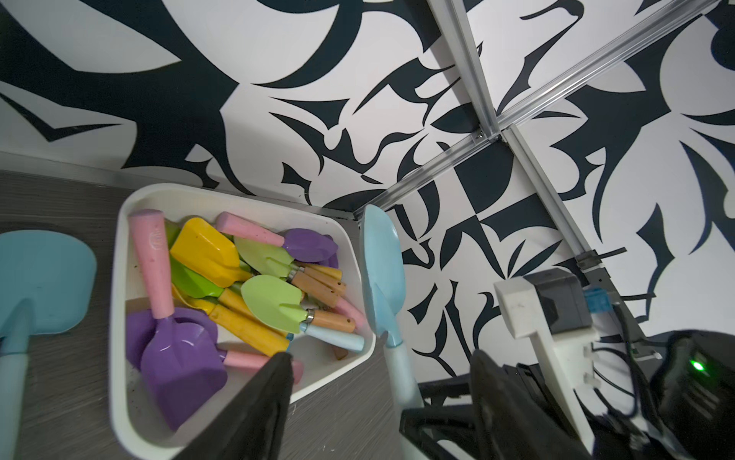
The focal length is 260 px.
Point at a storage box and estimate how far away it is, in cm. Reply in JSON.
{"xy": [197, 203], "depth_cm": 32.1}
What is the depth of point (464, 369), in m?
0.63
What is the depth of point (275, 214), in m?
0.42
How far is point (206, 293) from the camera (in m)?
0.30
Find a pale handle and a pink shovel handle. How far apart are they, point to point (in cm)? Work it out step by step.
Pale handle: pixel (345, 340), depth ~ 42.5 cm
Pink shovel handle: pixel (144, 221), depth ~ 23.8 cm
Offset across the image ~ 24.9 cm
Depth offset = 42.5 - 23.8 = 18.7 cm
Distance = sqrt(offset across the image**2 + depth offset**2) = sqrt(24.9**2 + 18.7**2) = 31.1 cm
